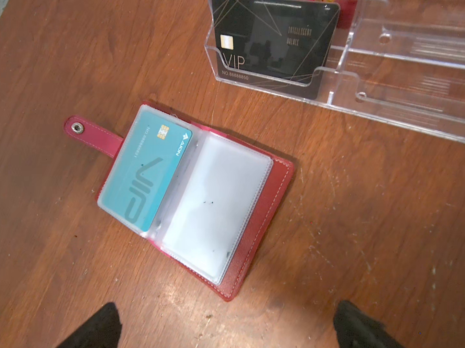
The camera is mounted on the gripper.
Is the robot hand farther right than the black VIP card located at (272, 35)?
1) No
2) Yes
1) No
Which side of the image would the black VIP card located at (272, 35) move toward on its way to the red card holder located at (104, 140), the left or the right?
1) left
2) right
1) left
To get to the teal VIP card located at (151, 152), must the black VIP card located at (272, 35) move right or left in the picture?
1) left
2) right
1) left
Select down or up: on screen, which way is the teal VIP card located at (151, 152) from the black VIP card located at (272, 35)?
1) down
2) up
1) down
Is advancing the gripper 20 cm too little to take its fingertips up to the black VIP card located at (272, 35)?
1) Yes
2) No
2) No
For moving the black VIP card located at (272, 35) to the red card holder located at (104, 140), state the direction in the image: up or down.
1) up
2) down
2) down
To end up at the red card holder located at (104, 140), does the black VIP card located at (272, 35) have to move farther from the camera or closer to it?
1) farther
2) closer
1) farther
